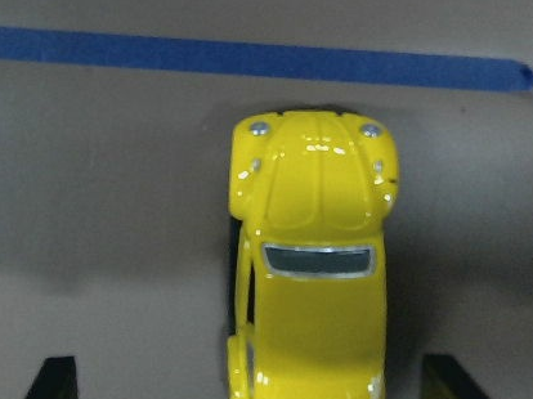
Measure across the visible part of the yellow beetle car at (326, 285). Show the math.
True size: about 4.4 cm
Opposite edges: (233, 279), (385, 289)
Size in pixels = sqrt((385 - 233)^2 + (289 - 279)^2) = 152 px
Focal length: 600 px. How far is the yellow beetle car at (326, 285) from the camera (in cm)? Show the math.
Depth = focal length * true size / size in pixels = 600 * 4.4 / 152 = 17.4 cm
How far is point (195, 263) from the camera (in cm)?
19.4
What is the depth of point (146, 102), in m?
0.186
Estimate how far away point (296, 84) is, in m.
0.185
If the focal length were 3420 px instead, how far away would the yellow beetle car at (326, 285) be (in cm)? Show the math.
Depth = focal length * true size / size in pixels = 3420 * 4.4 / 152 = 99.0 cm
